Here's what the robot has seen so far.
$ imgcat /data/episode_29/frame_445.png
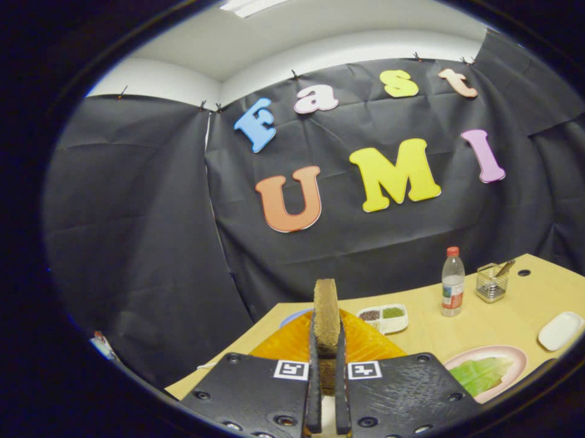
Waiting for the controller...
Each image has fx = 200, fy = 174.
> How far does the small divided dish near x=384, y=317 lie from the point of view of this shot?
470 mm
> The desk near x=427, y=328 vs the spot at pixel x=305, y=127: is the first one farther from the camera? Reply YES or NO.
NO
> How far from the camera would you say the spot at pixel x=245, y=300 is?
932 mm
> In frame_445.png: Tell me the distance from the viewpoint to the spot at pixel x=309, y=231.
868 mm
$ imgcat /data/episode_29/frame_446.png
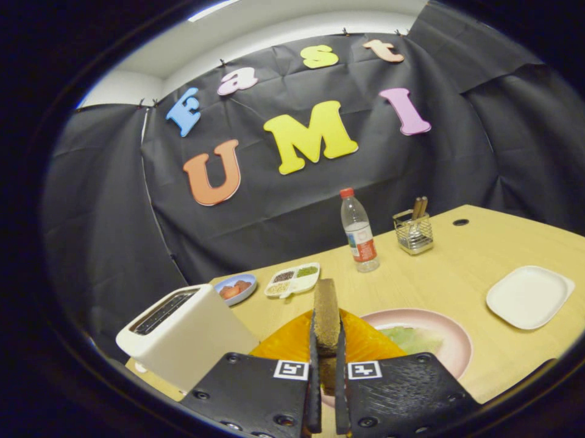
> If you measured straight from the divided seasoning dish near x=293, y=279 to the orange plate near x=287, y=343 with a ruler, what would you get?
470 mm
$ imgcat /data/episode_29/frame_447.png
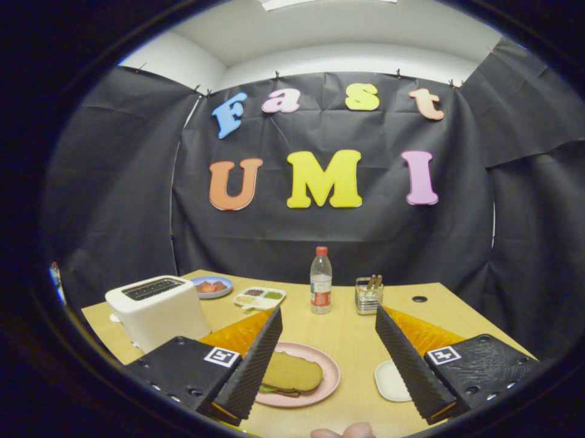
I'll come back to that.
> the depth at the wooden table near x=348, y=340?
367 mm
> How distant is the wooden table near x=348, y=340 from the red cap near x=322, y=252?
285 mm
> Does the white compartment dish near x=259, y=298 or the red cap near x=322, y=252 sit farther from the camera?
the white compartment dish
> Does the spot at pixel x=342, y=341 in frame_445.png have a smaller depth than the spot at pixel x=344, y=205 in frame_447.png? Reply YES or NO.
YES
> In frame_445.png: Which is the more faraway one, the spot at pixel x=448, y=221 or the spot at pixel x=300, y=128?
the spot at pixel x=300, y=128
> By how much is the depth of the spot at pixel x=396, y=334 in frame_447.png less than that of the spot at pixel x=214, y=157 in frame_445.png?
900 mm
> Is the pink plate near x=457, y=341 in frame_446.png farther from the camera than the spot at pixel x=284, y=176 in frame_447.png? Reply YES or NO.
NO
